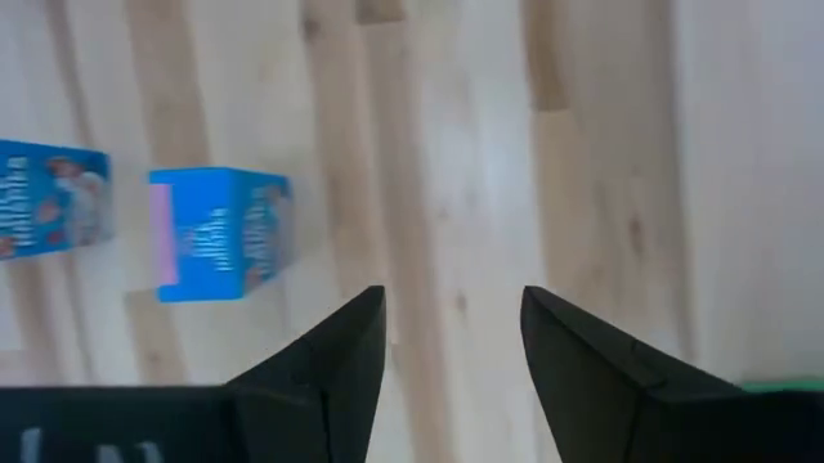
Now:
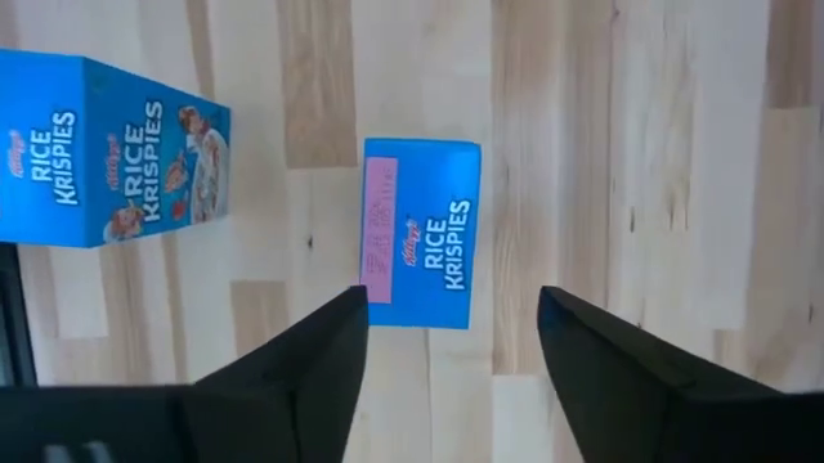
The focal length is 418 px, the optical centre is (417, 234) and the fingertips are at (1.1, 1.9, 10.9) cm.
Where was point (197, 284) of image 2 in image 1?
[96, 298]
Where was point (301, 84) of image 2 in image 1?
[163, 128]
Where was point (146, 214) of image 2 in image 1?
[17, 240]
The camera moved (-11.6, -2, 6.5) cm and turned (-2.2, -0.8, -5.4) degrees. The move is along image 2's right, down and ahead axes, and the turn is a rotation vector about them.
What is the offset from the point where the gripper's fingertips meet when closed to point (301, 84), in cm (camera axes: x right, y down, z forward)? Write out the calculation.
In image 1: (163, 128)
Lens distortion: small
Without the rotation = (163, 128) rotated by (2.2, 0.8, 5.4) degrees = (180, 88)
Parallax in x = 180 - 301 = -121 px
Pixels from centre = 180 - 417 = -237 px
Depth = (focal length · move right - pixels from centre · move ahead) / parallax = (418 · (-11.6) - (-237) · 6.5) / (-121) = (-4848.8 - (-1540.5)) / (-121) = -3308.3 / (-121) = 27.3 cm
Right of the camera = (x - centre x) · depth / focal length = (301 - 417) · 27.3 / 418 = -7.6 cm
Down from the camera = (y - centre y) · depth / focal length = (84 - 234) · 27.3 / 418 = -9.8 cm
Offset = (right, down, depth) - fingertips = (-7.6, -9.8, 27.3) - (1.1, 1.9, 10.9) = (-8.7, -11.7, 16.4) cm
Between the fingers? no
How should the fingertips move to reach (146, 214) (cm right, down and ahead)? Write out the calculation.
In image 1: (17, 240)
Lens distortion: small
Without the rotation = (17, 240) rotated by (2.2, 0.8, 5.4) degrees = (29, 187)
Parallax in x = 29 - 146 = -117 px
Pixels from centre = 29 - 417 = -388 px
Depth = (focal length · move right - pixels from centre · move ahead) / parallax = (418 · (-11.6) - (-388) · 6.5) / (-117) = (-4848.8 - (-2522)) / (-117) = -2326.8 / (-117) = 19.9 cm
Right of the camera ≈ -13.1 cm
Down from the camera ≈ -1.0 cm
Offset = (right, down, depth) - fingertips = (-13.1, -1.0, 19.9) - (1.1, 1.9, 10.9) = (-14.2, -2.9, 9.0) cm
Between the fingers? no
